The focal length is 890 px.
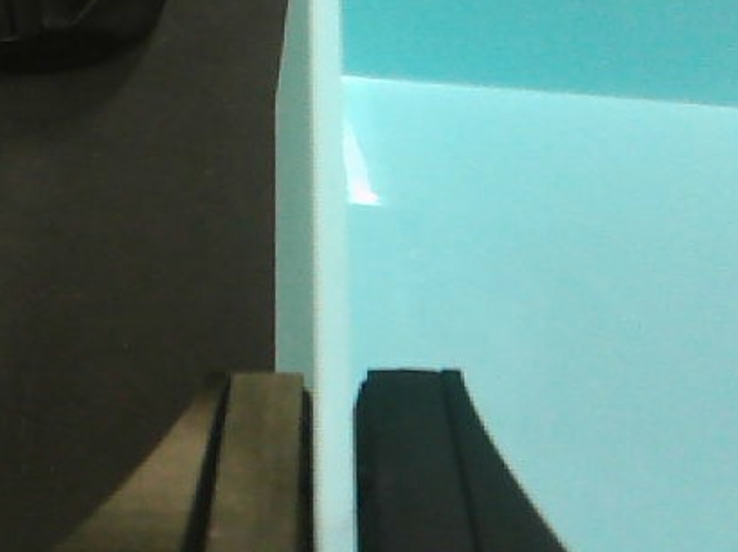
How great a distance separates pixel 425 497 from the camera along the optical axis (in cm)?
8.7

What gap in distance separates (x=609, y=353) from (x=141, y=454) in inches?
12.93

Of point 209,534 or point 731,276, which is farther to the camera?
point 731,276

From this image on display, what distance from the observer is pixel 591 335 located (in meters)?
0.232

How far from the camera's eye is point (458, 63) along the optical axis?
24.0 cm

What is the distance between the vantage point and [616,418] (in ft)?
0.751

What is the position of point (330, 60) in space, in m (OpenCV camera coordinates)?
(-0.006, -0.033, 0.131)

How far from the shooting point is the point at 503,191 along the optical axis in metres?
0.237

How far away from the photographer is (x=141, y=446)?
497 mm

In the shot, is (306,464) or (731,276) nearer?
(306,464)

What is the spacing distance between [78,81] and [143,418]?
0.973 ft

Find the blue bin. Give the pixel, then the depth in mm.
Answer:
[629,322], 234 mm

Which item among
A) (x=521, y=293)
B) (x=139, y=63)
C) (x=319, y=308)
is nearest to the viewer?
(x=319, y=308)

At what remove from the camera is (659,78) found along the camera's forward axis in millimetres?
247

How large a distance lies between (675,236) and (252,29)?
0.562 meters

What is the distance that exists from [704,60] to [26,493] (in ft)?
1.310

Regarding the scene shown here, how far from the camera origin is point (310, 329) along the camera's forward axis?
0.126 meters

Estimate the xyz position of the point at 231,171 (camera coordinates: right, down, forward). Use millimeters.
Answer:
(-101, -76, 643)
